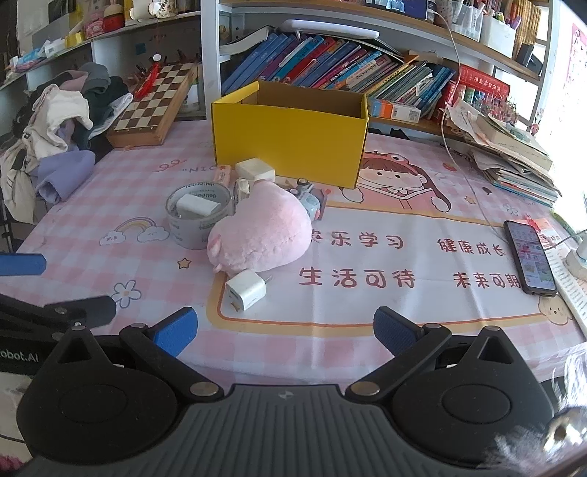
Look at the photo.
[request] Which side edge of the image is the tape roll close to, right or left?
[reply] Left.
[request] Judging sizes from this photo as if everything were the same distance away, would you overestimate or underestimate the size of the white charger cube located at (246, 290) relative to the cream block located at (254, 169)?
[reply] Overestimate.
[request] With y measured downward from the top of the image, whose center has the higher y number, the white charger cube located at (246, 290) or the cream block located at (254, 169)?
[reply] The white charger cube.
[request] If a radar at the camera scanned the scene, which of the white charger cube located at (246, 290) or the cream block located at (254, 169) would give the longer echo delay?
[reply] The cream block.
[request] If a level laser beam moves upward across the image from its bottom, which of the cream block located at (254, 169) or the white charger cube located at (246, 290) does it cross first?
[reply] The white charger cube.
